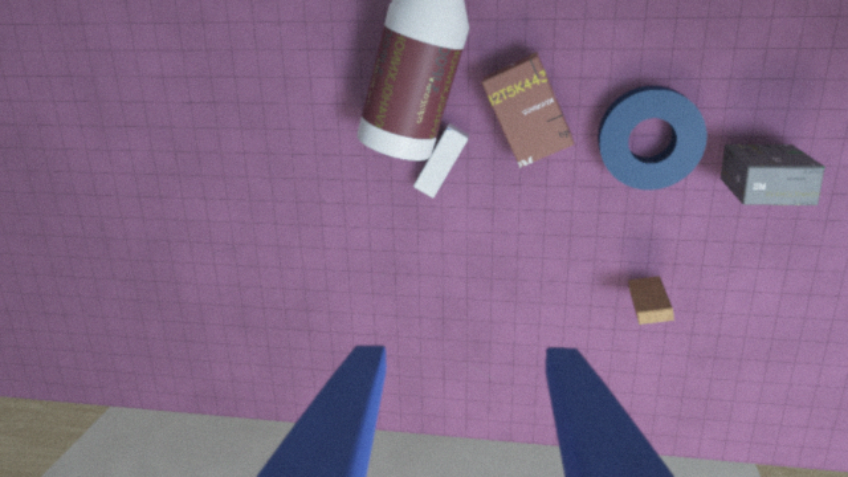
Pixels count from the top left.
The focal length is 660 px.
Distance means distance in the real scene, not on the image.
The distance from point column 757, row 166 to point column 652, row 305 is 11.8 cm.
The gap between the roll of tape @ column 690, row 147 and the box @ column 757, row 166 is 1.7 cm.
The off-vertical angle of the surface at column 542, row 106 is 90°.
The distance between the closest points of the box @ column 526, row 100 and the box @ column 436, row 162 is 2.7 cm.
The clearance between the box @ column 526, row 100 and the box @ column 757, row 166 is 10.5 cm.
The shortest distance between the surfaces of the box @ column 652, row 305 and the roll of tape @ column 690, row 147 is 7.6 cm.
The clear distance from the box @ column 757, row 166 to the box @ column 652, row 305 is 8.5 cm.
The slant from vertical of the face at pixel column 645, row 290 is 0°.
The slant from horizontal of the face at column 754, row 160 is 89°.
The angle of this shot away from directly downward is 24°.
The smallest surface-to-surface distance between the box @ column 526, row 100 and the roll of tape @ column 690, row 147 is 1.8 cm.
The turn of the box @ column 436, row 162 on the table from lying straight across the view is 61°.
